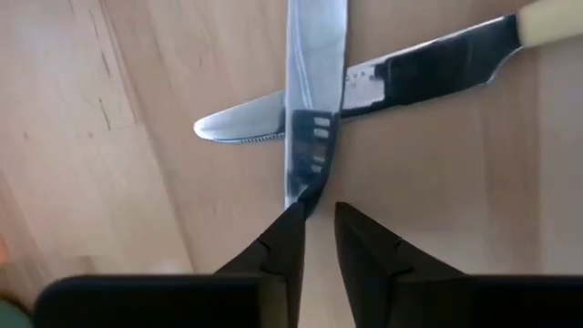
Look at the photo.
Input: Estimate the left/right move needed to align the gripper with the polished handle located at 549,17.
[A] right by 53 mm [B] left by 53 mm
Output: [A] right by 53 mm
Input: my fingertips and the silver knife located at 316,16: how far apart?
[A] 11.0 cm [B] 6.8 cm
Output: [B] 6.8 cm
